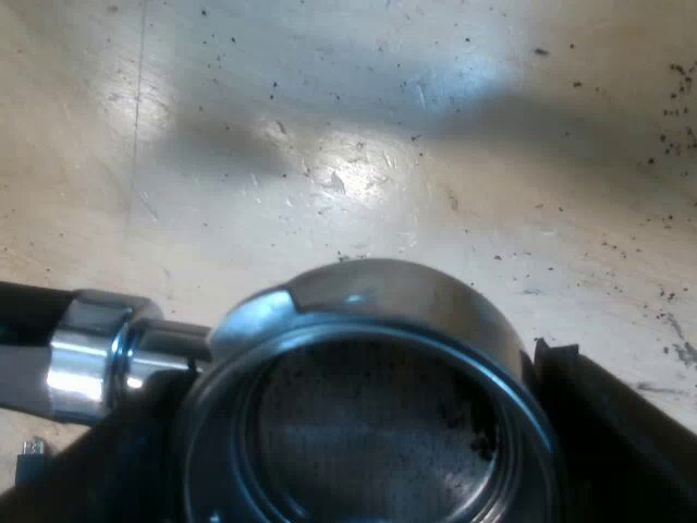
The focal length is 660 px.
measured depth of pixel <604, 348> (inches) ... 9.8
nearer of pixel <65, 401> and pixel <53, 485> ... pixel <53, 485>
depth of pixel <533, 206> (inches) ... 9.4
